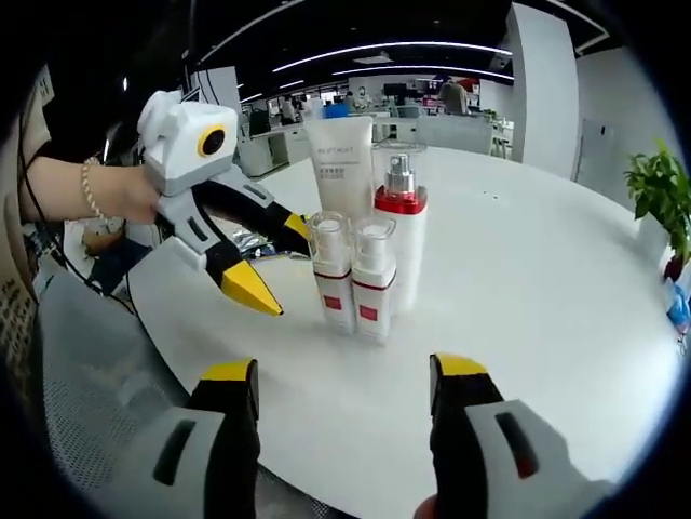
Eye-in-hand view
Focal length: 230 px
quick one: in the image, would the red square label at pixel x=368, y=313 go down or up to get to the white tube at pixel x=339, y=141?
up
Is the white bottle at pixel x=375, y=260 less than 0.7 in wide from edge to edge? (yes/no)
no
Hey, in this wrist-cam shot, is the white bottle down or up from the white tube?
down
